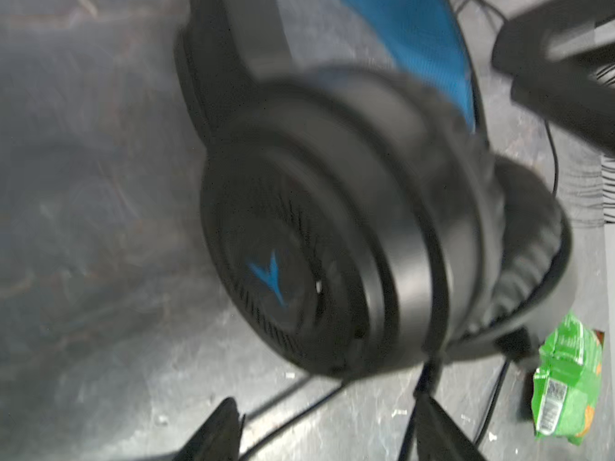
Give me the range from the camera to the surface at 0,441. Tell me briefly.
Somewhere near 4.0 inches.
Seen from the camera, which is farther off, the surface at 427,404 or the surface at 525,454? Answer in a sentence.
My answer is the surface at 525,454.
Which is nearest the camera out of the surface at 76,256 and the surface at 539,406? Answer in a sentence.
It's the surface at 76,256.
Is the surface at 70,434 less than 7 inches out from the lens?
yes
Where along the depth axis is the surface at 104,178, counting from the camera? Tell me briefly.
Depth: 4.6 inches.
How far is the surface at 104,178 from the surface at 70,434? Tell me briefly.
Close to 3.3 inches.
